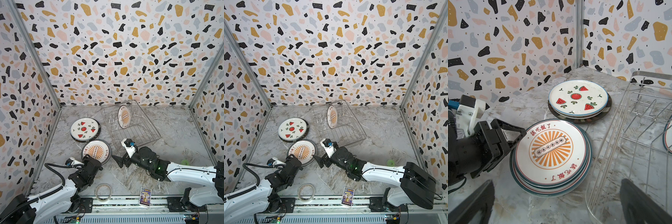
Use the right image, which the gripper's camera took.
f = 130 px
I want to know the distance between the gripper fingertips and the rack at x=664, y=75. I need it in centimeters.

About 42.8 cm.

